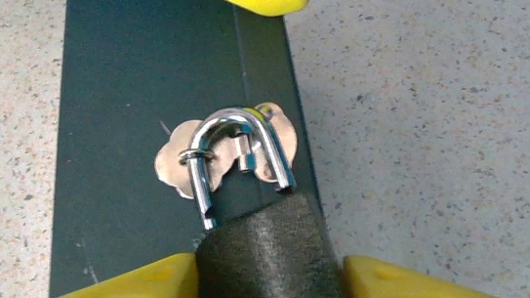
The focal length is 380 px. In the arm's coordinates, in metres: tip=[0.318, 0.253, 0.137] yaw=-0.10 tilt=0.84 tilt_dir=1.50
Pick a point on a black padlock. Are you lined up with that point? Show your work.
Black padlock: at (268, 270)
Going straight down, the gripper lands at: (270, 275)
Gap right in the image ≈ 0.000 m
Gap up in the image ≈ 0.000 m
Image right, in the arm's axes = (cos(yaw), sin(yaw)) = (cos(-0.10), sin(-0.10)) = (0.995, -0.100)
Image up, in the arm's axes = (-sin(yaw), cos(yaw)) = (0.100, 0.995)
Move = gap right × image right + gap up × image up = 0.000 × (0.995, -0.100) + 0.000 × (0.100, 0.995) = (0.000, 0.000) m
Target = tip + move = (0.318, 0.253) + (0.000, 0.000) = (0.318, 0.253) m
Distance to move = √(0.000² + 0.000²) = 0.000 m
Lined up (within 0.02 m)? 0.000 < 0.02, so yes
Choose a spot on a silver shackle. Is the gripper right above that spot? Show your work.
Silver shackle: at (267, 140)
Going straight down, the gripper lands at: (270, 275)
Gap right in the image ≈ 0.000 m
Gap up in the image ≈ 0.032 m
Image right, in the arm's axes = (cos(yaw), sin(yaw)) = (cos(-0.10), sin(-0.10)) = (0.995, -0.100)
Image up, in the arm's axes = (-sin(yaw), cos(yaw)) = (0.100, 0.995)
Move = gap right × image right + gap up × image up = 0.000 × (0.995, -0.100) + 0.032 × (0.100, 0.995) = (0.003, 0.032) m
Target = tip + move = (0.318, 0.253) + (0.003, 0.032) = (0.321, 0.285) m
Distance to move = √(0.003² + 0.032²) = 0.032 m
Lined up (within 0.02 m)? 0.032 ≥ 0.02, so no
